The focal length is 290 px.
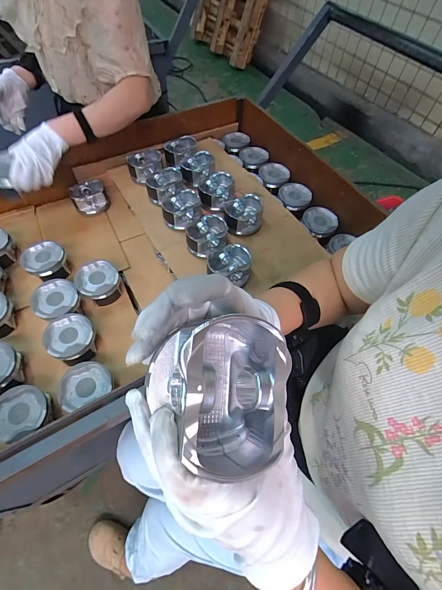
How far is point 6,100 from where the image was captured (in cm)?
75.6

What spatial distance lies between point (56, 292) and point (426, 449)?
66.1cm

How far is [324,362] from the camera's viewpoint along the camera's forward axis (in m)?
0.416

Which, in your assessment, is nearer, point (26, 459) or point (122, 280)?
point (26, 459)

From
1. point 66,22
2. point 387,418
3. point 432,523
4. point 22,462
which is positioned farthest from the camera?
point 66,22

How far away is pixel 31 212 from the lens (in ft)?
2.675

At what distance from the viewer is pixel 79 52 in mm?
691

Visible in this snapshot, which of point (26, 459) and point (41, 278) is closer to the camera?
point (26, 459)

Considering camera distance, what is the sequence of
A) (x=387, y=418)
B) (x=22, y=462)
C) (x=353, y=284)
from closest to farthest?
(x=387, y=418), (x=353, y=284), (x=22, y=462)

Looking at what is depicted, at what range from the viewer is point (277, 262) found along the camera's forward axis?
2.215ft

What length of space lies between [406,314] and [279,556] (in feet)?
0.658

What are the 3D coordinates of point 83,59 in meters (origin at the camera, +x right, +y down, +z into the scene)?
(-0.336, -0.574, 0.704)

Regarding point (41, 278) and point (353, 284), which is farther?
point (41, 278)

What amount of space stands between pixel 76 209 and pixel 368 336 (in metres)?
0.795

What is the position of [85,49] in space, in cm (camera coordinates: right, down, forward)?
(-31.9, -57.8, 68.1)

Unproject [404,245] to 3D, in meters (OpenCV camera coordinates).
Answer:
(0.159, -0.043, 0.250)

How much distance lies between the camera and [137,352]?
20.0 cm

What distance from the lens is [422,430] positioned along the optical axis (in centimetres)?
22.2

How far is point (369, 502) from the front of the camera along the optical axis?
246 mm

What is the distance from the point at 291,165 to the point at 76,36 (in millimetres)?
617

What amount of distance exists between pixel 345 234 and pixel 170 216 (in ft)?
1.456

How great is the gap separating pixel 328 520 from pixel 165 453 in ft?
1.112

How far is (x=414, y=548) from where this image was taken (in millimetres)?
205
